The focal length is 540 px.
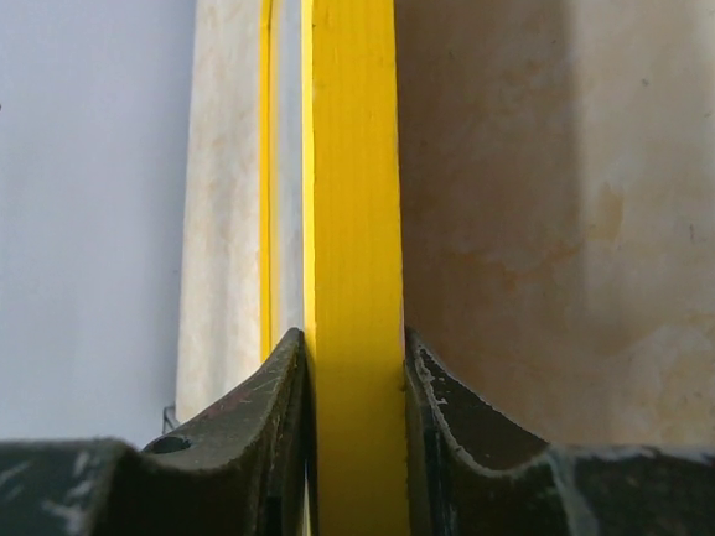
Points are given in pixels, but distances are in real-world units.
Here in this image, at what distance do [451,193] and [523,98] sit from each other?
0.190 ft

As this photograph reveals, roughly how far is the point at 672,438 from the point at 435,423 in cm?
12.4

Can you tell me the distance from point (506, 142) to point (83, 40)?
0.725 meters

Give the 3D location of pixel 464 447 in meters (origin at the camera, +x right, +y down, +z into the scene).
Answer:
(0.014, 0.024, 0.071)

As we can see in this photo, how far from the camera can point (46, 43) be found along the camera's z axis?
72.3 centimetres

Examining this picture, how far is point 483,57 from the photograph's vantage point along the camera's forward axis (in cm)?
24.7

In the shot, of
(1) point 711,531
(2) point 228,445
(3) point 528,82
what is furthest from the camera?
(3) point 528,82

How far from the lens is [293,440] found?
0.094 metres

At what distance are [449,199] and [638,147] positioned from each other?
0.100m

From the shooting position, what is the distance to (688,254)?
0.537 feet

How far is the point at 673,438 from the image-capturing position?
6.53 inches

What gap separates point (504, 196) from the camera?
23.3 cm

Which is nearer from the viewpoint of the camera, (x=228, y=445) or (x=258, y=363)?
(x=228, y=445)

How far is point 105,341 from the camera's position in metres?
0.782

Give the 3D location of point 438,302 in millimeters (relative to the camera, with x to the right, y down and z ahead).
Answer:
(41, 18, 270)

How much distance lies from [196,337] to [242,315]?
0.188 m

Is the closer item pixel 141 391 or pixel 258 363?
pixel 258 363

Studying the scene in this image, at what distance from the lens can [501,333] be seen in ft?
0.762

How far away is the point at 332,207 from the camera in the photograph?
0.118 meters

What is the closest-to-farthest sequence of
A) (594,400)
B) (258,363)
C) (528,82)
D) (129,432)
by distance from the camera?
(594,400) → (528,82) → (258,363) → (129,432)

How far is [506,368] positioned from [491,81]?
0.130 metres

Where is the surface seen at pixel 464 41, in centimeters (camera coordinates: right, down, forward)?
(5.2, -11.1, 25.9)

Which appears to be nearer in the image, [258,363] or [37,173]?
[258,363]
